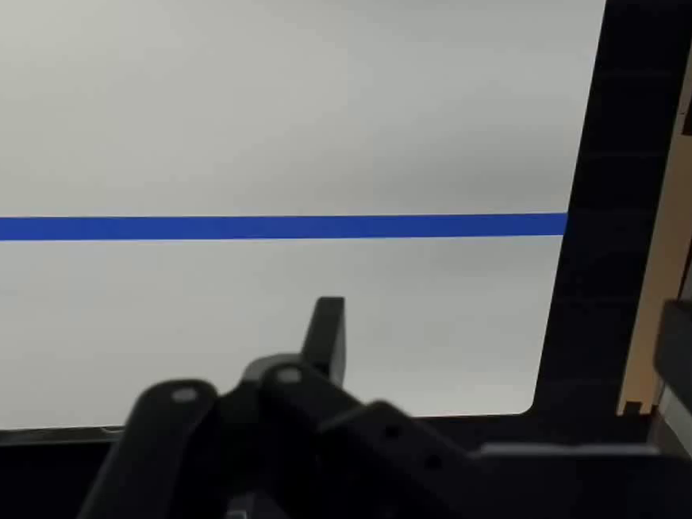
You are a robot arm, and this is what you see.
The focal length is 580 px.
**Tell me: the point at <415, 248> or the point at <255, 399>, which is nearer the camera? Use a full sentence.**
Of the point at <415, 248> and the point at <255, 399>, the lower depth value goes to the point at <255, 399>.

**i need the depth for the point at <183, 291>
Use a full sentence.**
From the lens, the point at <183, 291> is about 584 mm away.

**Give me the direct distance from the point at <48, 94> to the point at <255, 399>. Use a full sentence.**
A string stretched from the point at <48, 94> to the point at <255, 399> would measure 467 mm.

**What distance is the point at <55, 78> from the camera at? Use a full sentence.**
The distance between the lens and the point at <55, 78> is 486 mm.

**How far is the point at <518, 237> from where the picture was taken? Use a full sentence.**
Measured from the camera, the point at <518, 237> is 552 mm away.

